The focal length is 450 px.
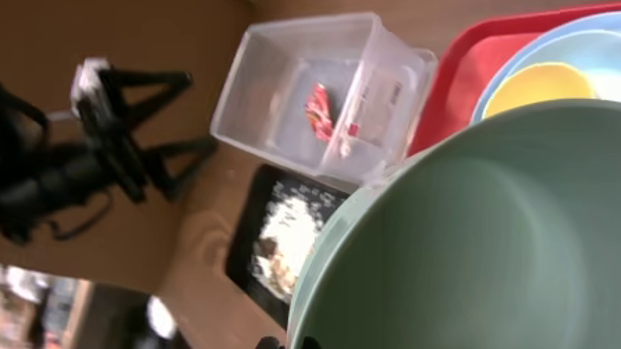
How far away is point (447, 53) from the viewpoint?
1.633 ft

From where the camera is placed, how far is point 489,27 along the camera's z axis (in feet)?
1.547

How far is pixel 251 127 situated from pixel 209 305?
321 millimetres

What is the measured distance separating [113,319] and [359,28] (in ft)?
6.744

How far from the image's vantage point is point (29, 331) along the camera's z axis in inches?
72.72

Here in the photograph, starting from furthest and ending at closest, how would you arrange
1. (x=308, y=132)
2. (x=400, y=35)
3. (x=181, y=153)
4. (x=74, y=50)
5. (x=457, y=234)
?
1. (x=74, y=50)
2. (x=308, y=132)
3. (x=400, y=35)
4. (x=181, y=153)
5. (x=457, y=234)

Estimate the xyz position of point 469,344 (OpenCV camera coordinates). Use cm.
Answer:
(5.0, 5.3, 14.1)

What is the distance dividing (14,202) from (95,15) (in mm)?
590

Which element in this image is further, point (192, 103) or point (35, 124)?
point (192, 103)

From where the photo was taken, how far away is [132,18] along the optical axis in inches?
34.54

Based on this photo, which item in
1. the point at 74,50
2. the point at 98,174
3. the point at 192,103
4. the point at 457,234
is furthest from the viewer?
the point at 192,103

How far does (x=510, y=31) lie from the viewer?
460mm

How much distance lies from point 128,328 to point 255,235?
5.838 feet

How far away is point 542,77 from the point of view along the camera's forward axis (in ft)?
1.067

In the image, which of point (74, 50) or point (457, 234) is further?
point (74, 50)

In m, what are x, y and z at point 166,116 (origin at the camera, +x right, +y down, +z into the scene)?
(-0.300, -0.121, 0.931)

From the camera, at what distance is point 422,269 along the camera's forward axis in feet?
0.446

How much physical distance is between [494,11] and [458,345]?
0.442 meters

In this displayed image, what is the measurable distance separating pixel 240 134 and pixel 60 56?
0.388 m

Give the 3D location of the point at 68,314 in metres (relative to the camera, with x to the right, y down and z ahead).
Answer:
(-0.985, 0.573, 1.764)

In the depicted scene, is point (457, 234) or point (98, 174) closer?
point (457, 234)

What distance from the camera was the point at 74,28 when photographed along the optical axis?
32.40 inches

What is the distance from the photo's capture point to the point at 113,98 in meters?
0.366
